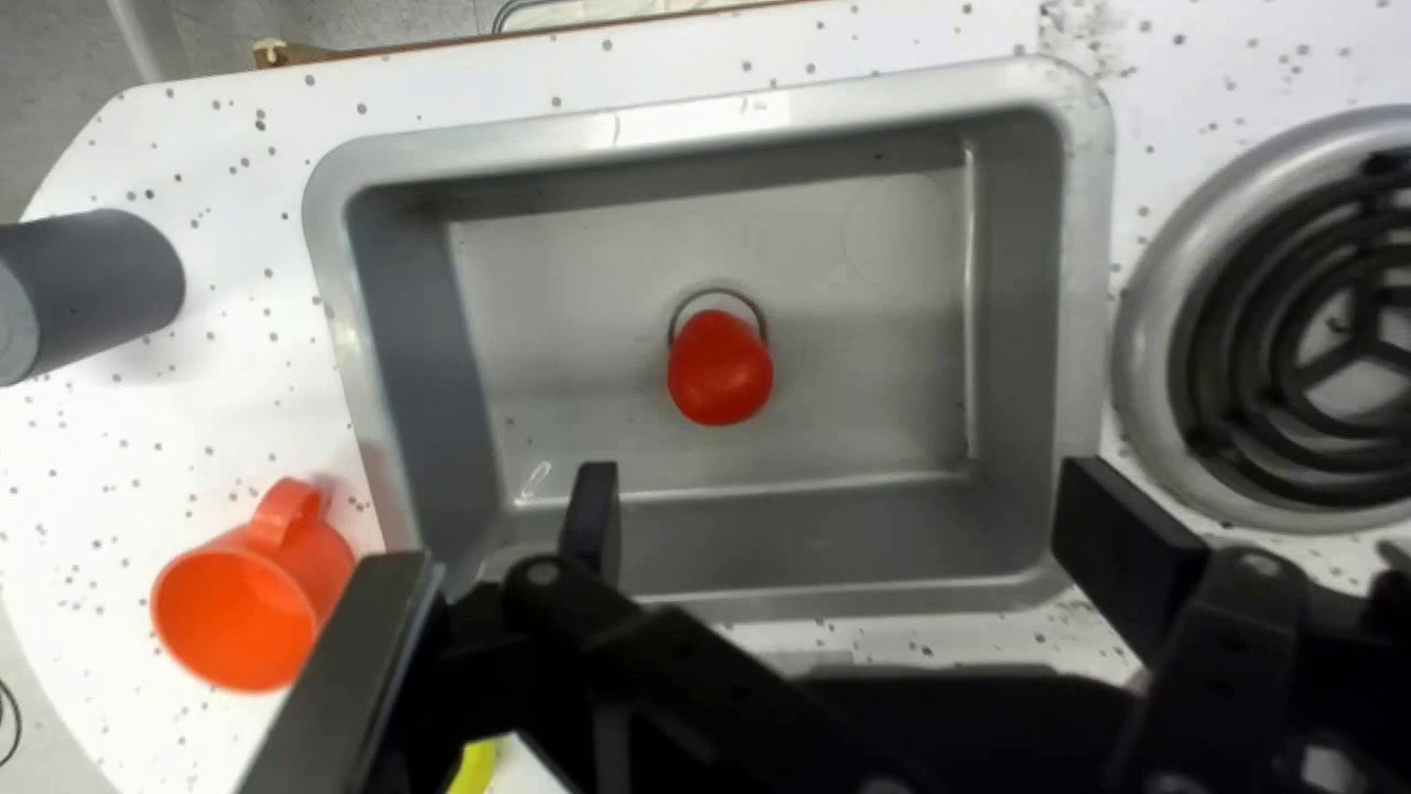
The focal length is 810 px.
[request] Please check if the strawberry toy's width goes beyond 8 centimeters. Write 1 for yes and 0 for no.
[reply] 0
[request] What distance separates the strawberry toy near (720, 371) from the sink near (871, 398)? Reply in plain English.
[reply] 7.8 centimeters
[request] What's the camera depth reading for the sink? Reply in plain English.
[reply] Its depth is about 34.4 centimeters.
